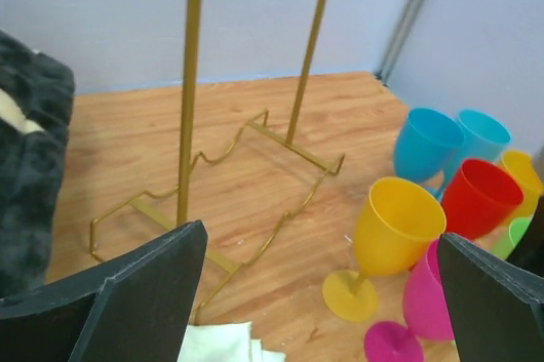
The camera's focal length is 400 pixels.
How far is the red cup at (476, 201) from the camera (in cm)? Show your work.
Real size ≈ 7.3 cm
Opposite edges: (449, 184), (503, 219)
Size in the image = sqrt((503 - 449)^2 + (219 - 184)^2) = 64 px
Depth = focal length * real size / size in the image = 400 * 7.3 / 64 = 45.6 cm
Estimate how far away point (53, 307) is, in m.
0.071
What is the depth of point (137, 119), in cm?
61.9
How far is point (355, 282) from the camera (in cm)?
49.2
